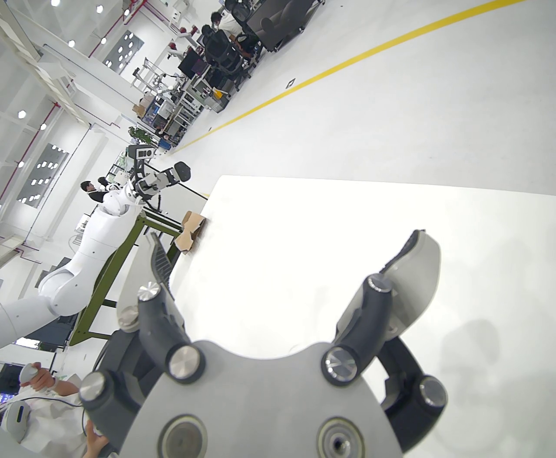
From the camera's point of view, which is nearer: the green-framed stand located at (114, 267) or the carton located at (191, 232)?
A: the carton
B: the green-framed stand
A: the carton
What's the distance to the spot at pixel (424, 101) from the camera position?
A: 223.9 cm
B: 107.6 cm
C: 24.9 cm
D: 51.7 cm
B: 107.6 cm
Would you say the spot at pixel (428, 16) lies more than 54 cm from where the camera is?
A: No
B: Yes
B: Yes
Camera distance of the spot at pixel (423, 78)?
A: 115.0 cm
B: 54.4 cm
C: 513.6 cm
D: 243.1 cm
A: 115.0 cm
How far does the camera sit from the spot at pixel (270, 152)?
A: 128.3 cm
B: 206.0 cm
B: 206.0 cm
When you look at this photo, can you tell me which of the two, the spot at pixel (451, 316) or the spot at pixel (352, 60), is positioned farther away from the camera that took it?
A: the spot at pixel (352, 60)
B: the spot at pixel (451, 316)
A: the spot at pixel (352, 60)
